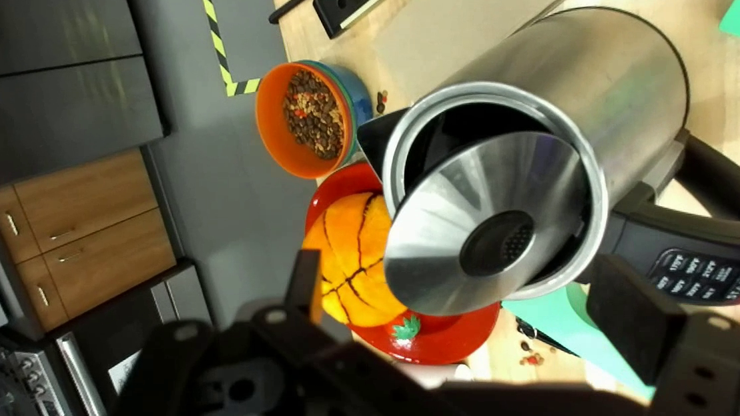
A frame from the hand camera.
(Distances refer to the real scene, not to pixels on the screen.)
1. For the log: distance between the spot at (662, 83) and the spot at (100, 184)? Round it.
240 cm.
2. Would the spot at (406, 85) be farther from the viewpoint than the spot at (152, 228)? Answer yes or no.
No.
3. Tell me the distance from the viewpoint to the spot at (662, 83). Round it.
32 cm.
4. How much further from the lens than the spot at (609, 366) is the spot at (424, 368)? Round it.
14 cm.
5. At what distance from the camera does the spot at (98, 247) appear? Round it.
229 cm.
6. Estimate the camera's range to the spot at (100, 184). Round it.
225 cm.
